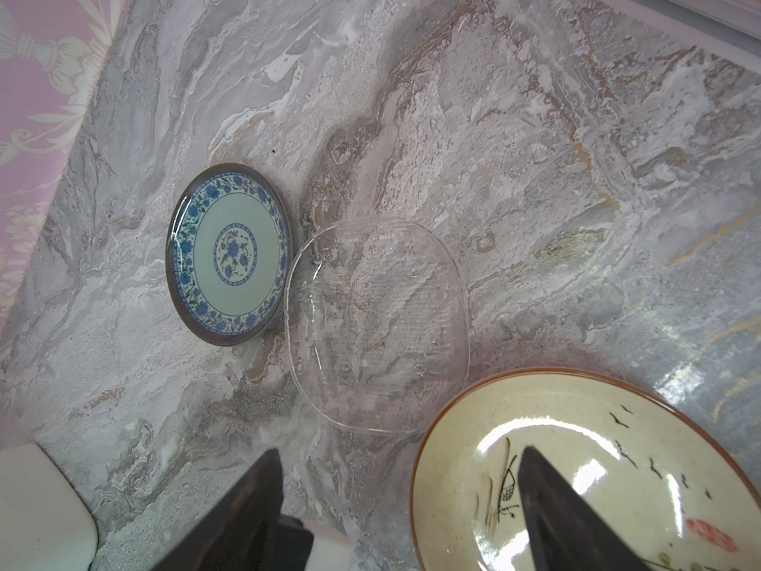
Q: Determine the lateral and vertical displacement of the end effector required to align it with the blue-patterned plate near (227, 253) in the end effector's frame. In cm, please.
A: 15.8 centimetres left; 2.8 centimetres down
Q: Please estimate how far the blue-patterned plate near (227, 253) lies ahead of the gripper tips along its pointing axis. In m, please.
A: around 0.225 metres
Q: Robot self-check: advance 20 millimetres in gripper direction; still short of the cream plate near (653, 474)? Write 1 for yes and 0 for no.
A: 1
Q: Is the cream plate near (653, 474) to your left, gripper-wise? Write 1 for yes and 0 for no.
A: 0
